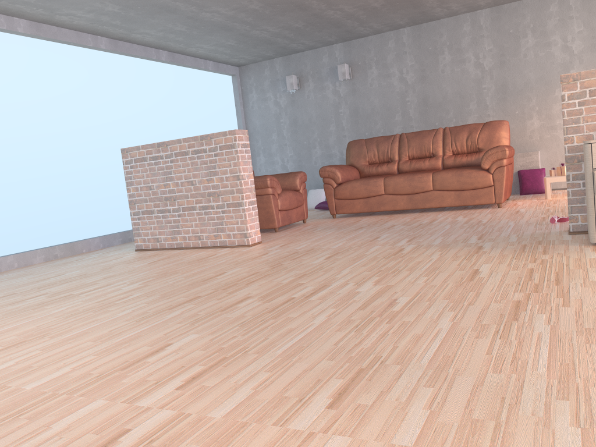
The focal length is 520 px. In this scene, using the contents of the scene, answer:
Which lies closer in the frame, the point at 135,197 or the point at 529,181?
the point at 135,197

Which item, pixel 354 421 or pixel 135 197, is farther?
pixel 135 197

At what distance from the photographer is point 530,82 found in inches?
264

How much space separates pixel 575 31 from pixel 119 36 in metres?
5.60

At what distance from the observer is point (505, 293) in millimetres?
2255

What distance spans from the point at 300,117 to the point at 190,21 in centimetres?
273

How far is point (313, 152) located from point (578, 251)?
5.65 metres

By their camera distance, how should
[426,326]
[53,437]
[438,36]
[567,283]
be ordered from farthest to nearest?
1. [438,36]
2. [567,283]
3. [426,326]
4. [53,437]

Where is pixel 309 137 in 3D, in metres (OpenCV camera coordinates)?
(0.19, -1.38, 8.25)

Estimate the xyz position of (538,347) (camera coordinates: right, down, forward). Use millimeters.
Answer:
(751, 387, 1613)

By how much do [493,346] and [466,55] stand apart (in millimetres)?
6213

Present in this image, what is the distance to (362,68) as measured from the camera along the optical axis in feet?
25.2

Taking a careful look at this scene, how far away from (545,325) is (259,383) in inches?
40.0

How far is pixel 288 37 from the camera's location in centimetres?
714

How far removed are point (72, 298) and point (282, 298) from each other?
1483mm

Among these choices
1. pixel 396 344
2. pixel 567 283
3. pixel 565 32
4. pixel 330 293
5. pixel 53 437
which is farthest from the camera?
pixel 565 32

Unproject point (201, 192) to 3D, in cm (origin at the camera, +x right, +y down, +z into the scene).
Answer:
(-90, -29, 484)

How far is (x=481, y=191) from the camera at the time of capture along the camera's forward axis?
5514mm

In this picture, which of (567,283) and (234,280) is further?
(234,280)

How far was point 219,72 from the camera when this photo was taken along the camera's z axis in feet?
27.1

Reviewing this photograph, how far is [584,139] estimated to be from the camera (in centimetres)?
336

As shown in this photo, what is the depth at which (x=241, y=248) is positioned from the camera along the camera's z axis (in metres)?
4.65

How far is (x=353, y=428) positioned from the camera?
4.09 ft
